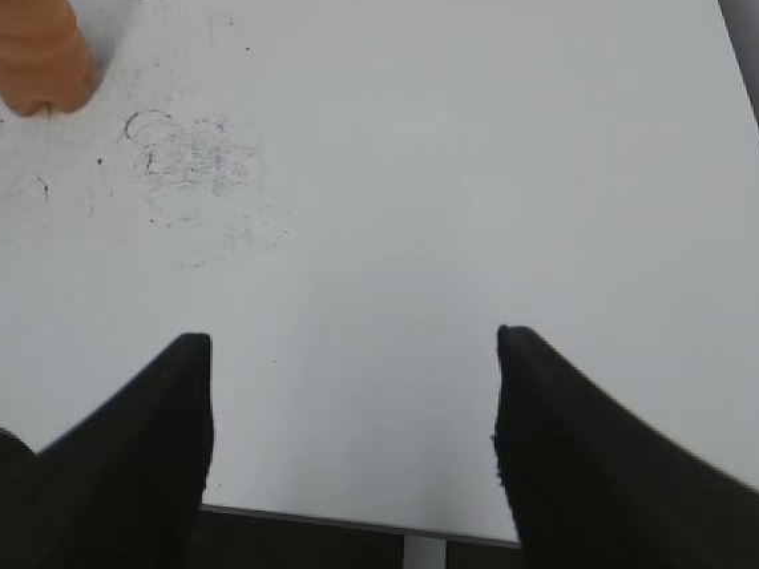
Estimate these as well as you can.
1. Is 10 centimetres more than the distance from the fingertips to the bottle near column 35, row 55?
No
